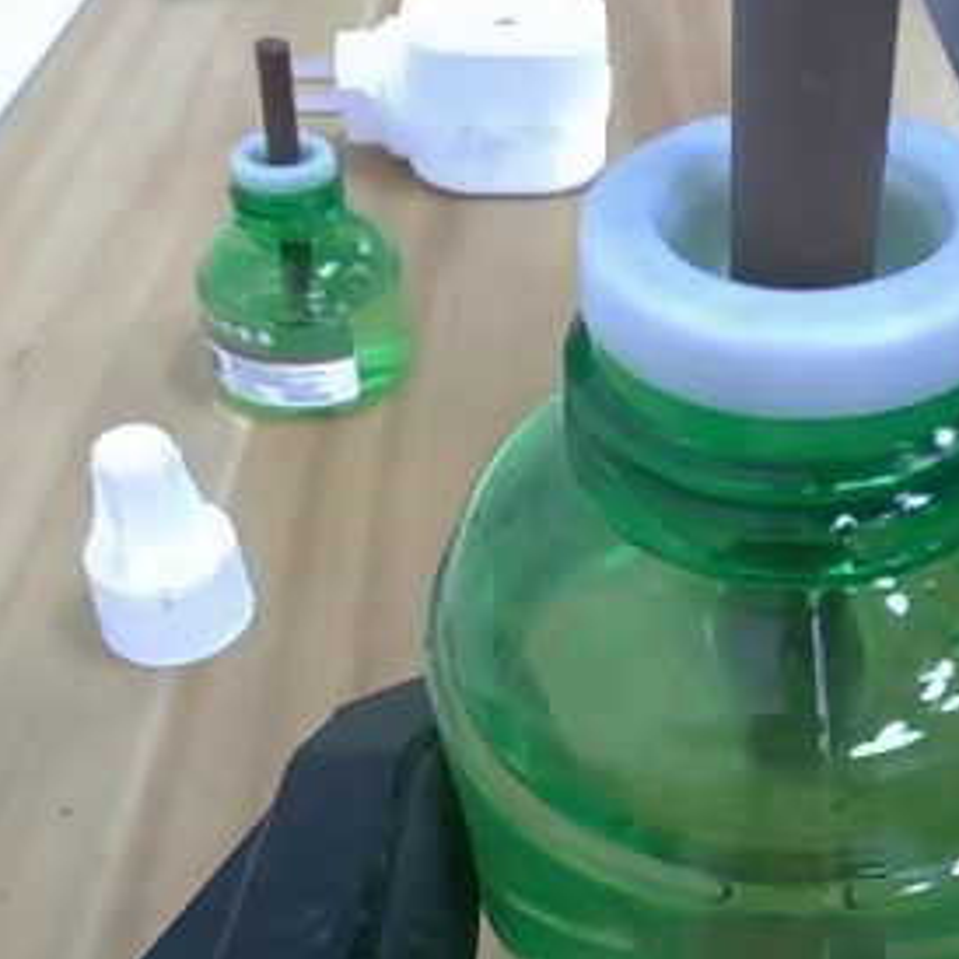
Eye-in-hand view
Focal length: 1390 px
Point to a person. This photo doesn't show any person.
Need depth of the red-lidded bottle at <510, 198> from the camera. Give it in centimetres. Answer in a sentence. I don't see a red-lidded bottle.
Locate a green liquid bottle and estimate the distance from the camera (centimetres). <792, 726>, 6.9 centimeters
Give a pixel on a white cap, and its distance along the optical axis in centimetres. <162, 551>, 23.0 centimeters
